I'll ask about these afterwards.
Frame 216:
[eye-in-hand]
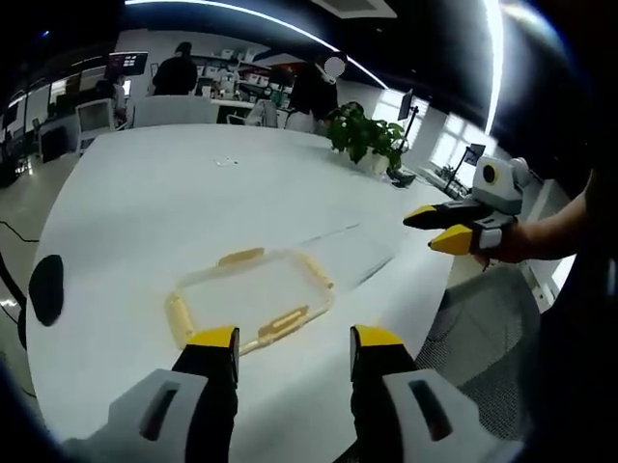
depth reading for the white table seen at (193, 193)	35.2 cm
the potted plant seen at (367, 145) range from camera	77.7 cm
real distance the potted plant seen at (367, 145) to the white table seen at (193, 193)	70.7 cm
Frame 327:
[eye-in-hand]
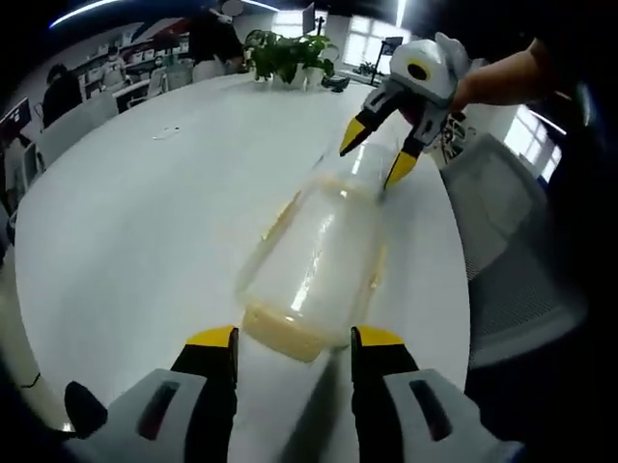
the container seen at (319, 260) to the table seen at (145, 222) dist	20.6 cm
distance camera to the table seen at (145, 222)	18.8 cm
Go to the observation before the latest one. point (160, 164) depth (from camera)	40.7 cm
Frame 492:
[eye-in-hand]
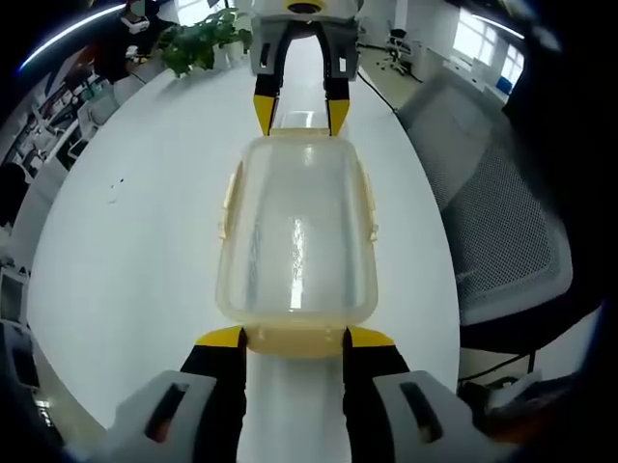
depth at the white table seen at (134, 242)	23.1 cm
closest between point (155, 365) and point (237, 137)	point (155, 365)
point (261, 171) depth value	18.9 cm
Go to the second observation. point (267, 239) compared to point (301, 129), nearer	point (267, 239)
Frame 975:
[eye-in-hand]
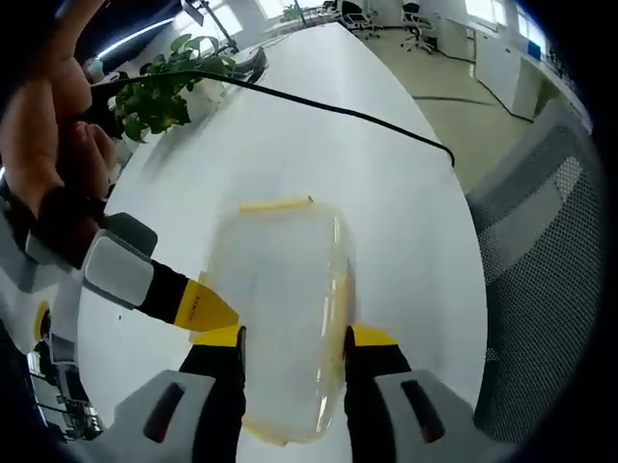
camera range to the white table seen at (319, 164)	26.0 cm
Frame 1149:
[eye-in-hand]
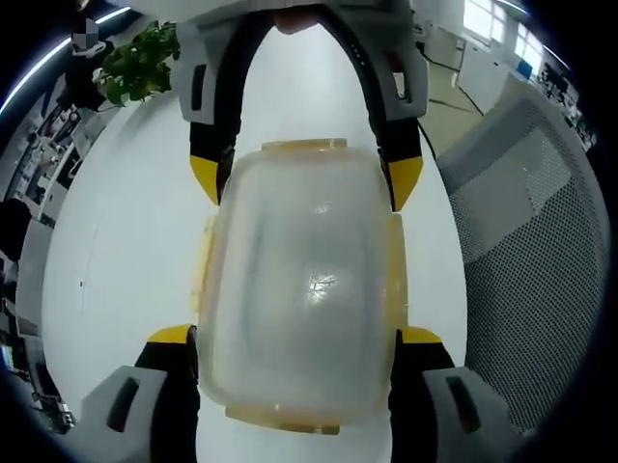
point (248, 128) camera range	26.8 cm
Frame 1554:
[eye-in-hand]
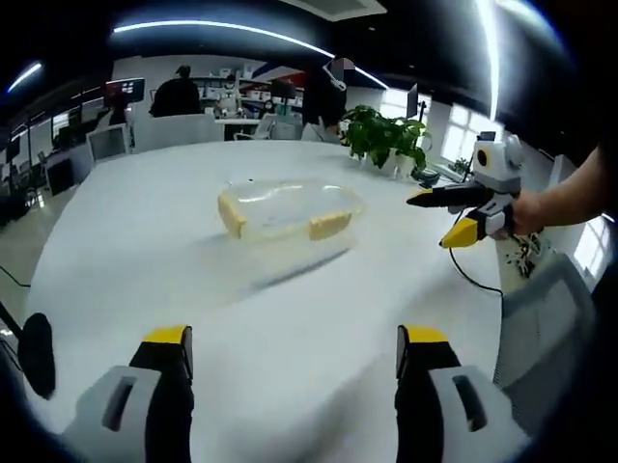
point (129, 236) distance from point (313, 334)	29.0 cm
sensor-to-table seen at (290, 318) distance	18.3 cm
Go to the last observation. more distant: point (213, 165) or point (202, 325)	point (213, 165)
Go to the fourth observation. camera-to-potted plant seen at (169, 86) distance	32.9 cm
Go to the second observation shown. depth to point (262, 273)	17.5 cm
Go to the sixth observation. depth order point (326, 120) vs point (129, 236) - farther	point (326, 120)
